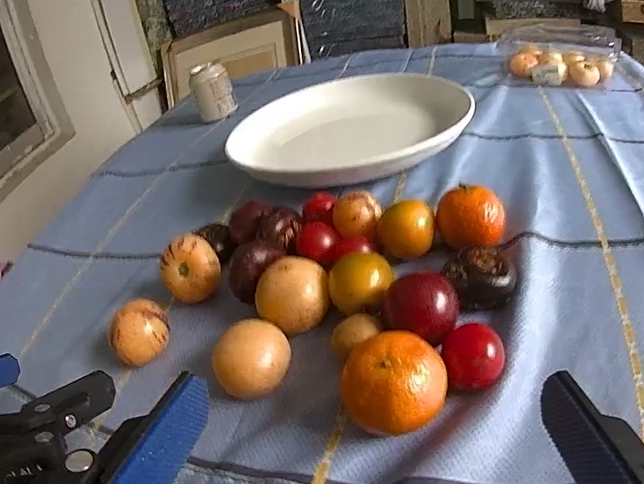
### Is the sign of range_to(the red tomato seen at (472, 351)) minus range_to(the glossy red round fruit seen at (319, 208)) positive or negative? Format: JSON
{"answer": "negative"}

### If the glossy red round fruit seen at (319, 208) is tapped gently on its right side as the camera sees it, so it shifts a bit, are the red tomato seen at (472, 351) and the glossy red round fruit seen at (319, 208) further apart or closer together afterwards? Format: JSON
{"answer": "further apart"}

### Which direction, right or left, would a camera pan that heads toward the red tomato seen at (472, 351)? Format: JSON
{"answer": "right"}

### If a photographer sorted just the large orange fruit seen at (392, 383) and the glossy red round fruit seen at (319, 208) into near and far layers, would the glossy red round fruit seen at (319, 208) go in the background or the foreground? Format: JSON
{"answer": "the background"}

